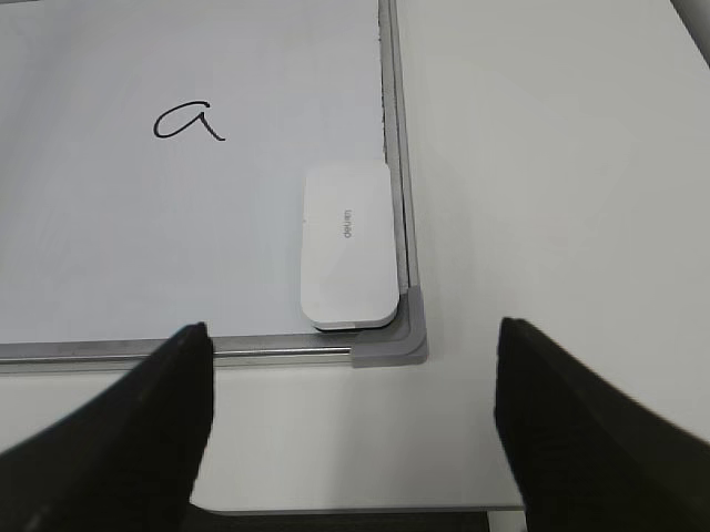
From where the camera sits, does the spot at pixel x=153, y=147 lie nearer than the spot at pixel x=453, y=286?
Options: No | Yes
No
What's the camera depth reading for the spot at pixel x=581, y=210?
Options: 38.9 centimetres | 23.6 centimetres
38.9 centimetres
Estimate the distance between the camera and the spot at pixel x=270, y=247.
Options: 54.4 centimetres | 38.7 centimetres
38.7 centimetres
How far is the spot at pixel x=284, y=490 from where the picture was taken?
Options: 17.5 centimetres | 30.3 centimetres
30.3 centimetres
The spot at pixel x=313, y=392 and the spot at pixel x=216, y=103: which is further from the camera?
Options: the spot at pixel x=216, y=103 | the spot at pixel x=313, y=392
the spot at pixel x=216, y=103
